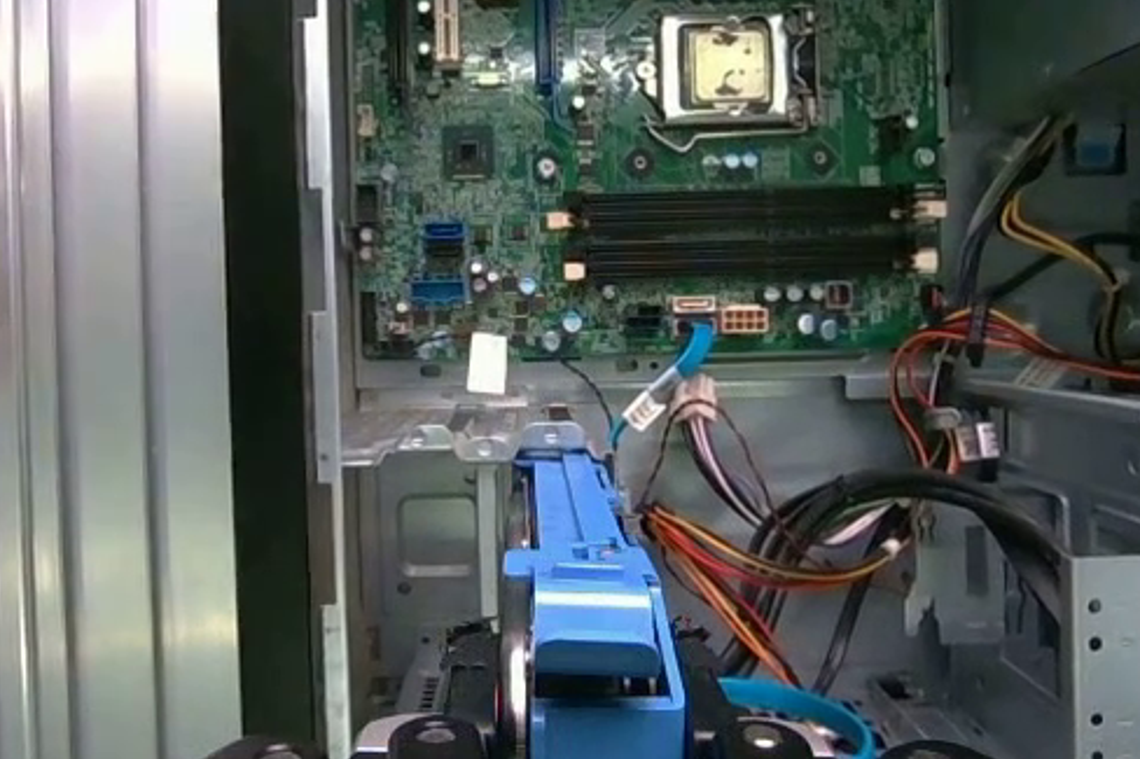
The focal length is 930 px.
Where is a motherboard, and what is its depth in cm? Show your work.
Location: (643, 17)
Opposite edges: (353, 72), (937, 63)
Apparent span = √((937 − 353)² + (72 − 63)²) = 584 px
True span ≈ 24.9 cm
Depth = focal length × true span / apparent span = 930 × 24.9 / 584 = 39.7 cm
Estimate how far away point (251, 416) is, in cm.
23.6
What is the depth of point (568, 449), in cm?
22.0
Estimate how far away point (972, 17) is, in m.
0.377
